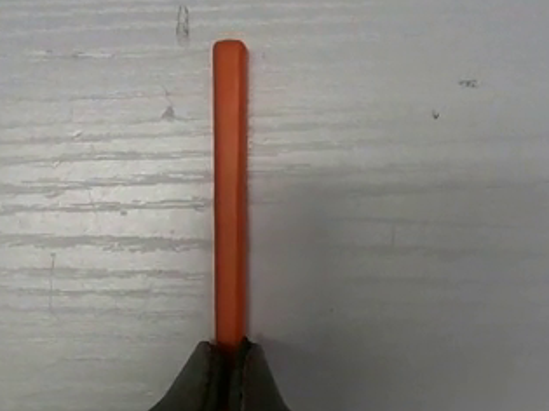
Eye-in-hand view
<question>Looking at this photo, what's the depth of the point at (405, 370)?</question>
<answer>14.5 centimeters.</answer>
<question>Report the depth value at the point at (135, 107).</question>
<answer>14.7 centimeters.</answer>
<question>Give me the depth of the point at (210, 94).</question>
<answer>14.7 centimeters.</answer>
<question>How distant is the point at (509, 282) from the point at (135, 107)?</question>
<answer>8.8 centimeters.</answer>
